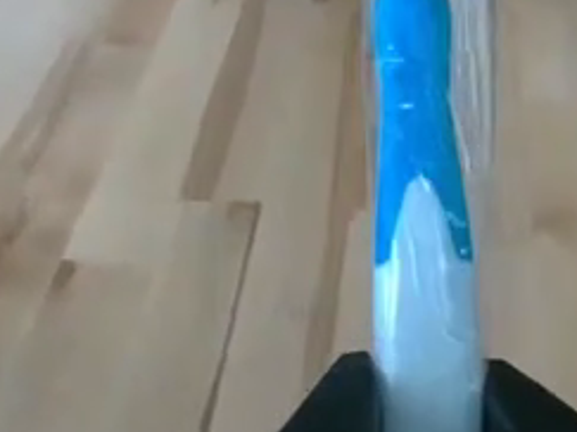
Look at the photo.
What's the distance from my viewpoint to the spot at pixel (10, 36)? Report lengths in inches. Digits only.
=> 20
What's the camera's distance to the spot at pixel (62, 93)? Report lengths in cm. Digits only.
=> 46
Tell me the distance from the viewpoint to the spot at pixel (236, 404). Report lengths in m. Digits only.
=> 0.31
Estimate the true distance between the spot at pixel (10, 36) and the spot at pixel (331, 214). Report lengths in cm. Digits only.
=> 25
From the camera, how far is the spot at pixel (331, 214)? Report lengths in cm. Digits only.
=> 38
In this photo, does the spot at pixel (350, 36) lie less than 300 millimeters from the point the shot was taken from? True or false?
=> False.
